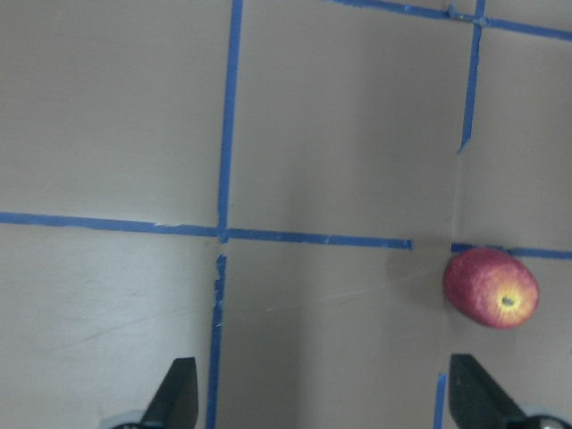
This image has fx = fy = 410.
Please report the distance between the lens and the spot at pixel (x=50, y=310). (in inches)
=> 15.2
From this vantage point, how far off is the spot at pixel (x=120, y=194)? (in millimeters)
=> 388
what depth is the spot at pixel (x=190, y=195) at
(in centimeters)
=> 39.7
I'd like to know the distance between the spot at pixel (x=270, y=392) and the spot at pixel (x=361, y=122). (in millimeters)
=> 287
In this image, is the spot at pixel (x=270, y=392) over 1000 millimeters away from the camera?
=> No
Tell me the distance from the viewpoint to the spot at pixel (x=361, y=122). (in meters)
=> 0.415
